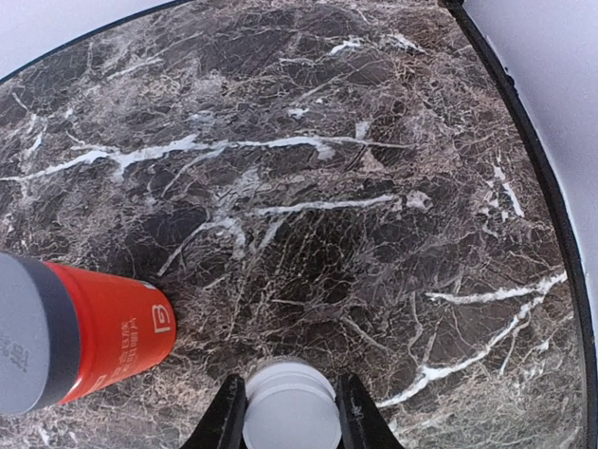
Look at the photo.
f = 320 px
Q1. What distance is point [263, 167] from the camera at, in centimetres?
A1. 19.1 centimetres

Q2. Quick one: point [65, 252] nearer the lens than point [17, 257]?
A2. nope

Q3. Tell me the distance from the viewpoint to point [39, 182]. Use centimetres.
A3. 18.8 centimetres

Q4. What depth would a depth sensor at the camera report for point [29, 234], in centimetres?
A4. 17.9 centimetres

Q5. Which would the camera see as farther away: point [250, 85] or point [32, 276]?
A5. point [250, 85]

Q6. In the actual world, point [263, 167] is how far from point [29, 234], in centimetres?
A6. 17.9 centimetres

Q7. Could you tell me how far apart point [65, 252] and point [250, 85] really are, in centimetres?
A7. 16.8 centimetres

